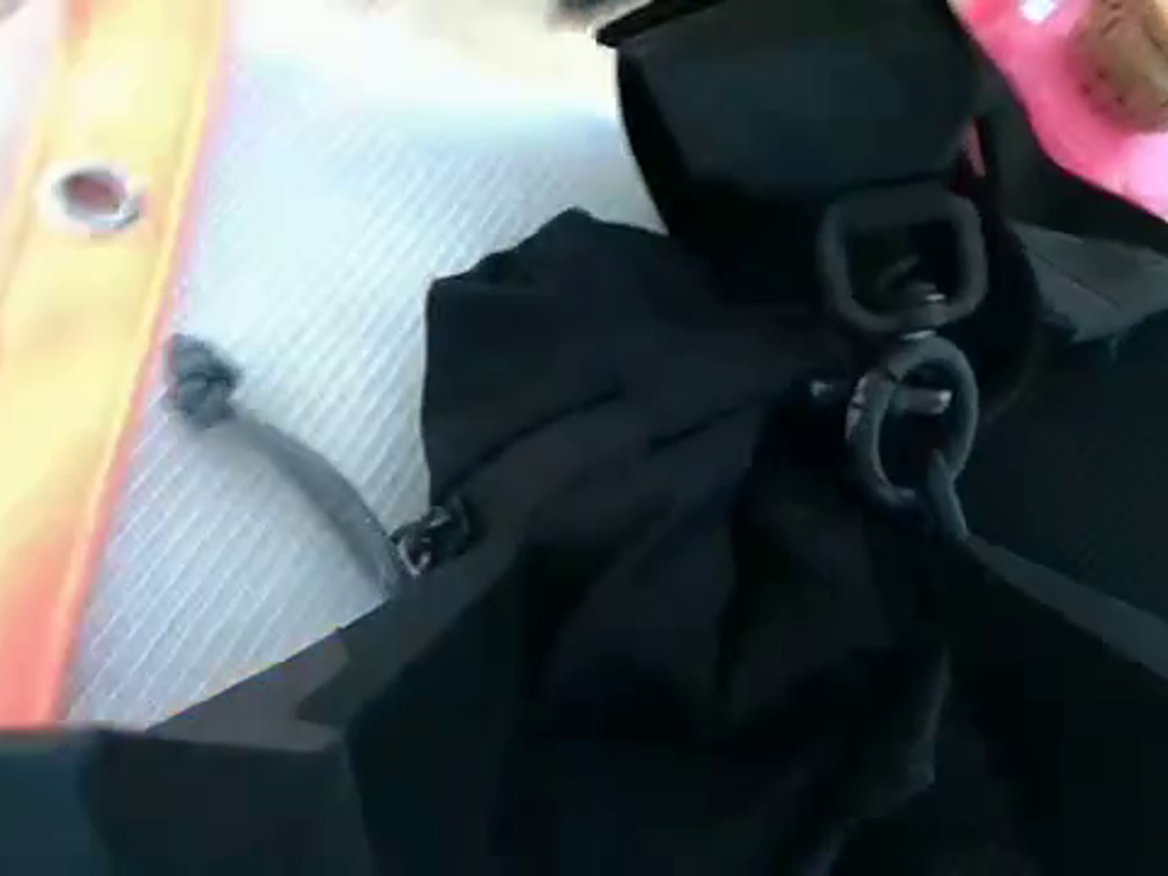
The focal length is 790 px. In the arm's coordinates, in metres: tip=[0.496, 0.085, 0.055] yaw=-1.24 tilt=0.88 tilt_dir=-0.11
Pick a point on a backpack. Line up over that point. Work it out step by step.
Backpack: pixel (699, 560)
Spot straight below the gripper: (733, 580)
Gap right in the picture ≈ -0.006 m
Gap up in the picture ≈ 0.002 m
Picture right, in the arm's axes = (cos(yaw), sin(yaw)) = (cos(-1.24), sin(-1.24)) = (0.325, -0.946)
Picture up, in the arm's axes = (-sin(yaw), cos(yaw)) = (0.946, 0.325)
Move = gap right × picture right + gap up × picture up = -0.006 × (0.325, -0.946) + 0.002 × (0.946, 0.325) = (0.000, 0.006) m
Goal = tip + move = (0.496, 0.085) + (0.000, 0.006) = (0.496, 0.091) m
Length of the move = √(0.000² + 0.006²) = 0.006 m
Lined up already (within 0.02 m)? 0.006 < 0.02, so yes
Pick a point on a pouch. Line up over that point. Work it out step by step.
Pouch: pixel (139, 268)
Spot straight below the gripper: (733, 580)
Gap right in the picture ≈ -0.091 m
Gap up in the picture ≈ 0.059 m
Picture right, in the arm's axes = (cos(yaw), sin(yaw)) = (cos(-1.24), sin(-1.24)) = (0.325, -0.946)
Picture up, in the arm's axes = (-sin(yaw), cos(yaw)) = (0.946, 0.325)
Move = gap right × picture right + gap up × picture up = -0.091 × (0.325, -0.946) + 0.059 × (0.946, 0.325) = (0.026, 0.105) m
Goal = tip + move = (0.496, 0.085) + (0.026, 0.105) = (0.522, 0.190) m
Length of the move = √(0.026² + 0.105²) = 0.108 m
Lined up already (within 0.02 m)? 0.108 ≥ 0.02, so no
